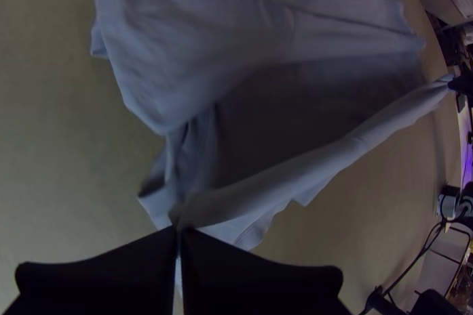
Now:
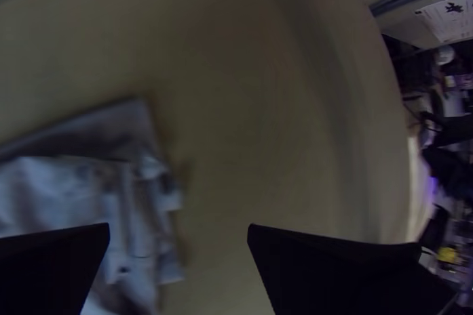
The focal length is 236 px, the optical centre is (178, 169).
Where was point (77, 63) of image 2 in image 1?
out of view
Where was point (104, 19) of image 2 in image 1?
out of view
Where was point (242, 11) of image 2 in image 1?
out of view
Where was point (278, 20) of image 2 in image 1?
out of view
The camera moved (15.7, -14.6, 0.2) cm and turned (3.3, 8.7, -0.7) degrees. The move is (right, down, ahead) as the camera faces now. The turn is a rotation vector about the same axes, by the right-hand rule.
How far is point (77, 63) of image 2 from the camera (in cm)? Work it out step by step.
Same point in image 1: out of view, so can't triangulate
Depth ≈ 24.4 cm
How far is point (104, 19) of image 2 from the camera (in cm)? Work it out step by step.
Same point in image 1: out of view, so can't triangulate
Depth ≈ 25.0 cm
